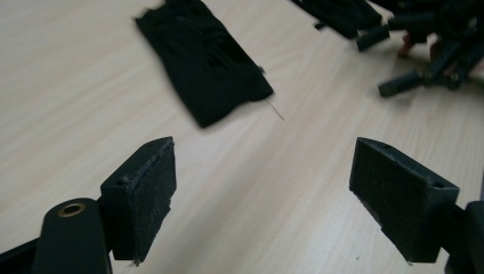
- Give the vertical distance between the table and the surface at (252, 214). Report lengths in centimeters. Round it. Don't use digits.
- zero centimetres
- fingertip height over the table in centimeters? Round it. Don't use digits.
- eleven centimetres
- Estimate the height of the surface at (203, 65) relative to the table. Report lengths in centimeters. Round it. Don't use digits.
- two centimetres
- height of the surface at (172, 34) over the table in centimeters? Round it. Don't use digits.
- two centimetres
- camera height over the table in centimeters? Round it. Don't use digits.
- twenty centimetres
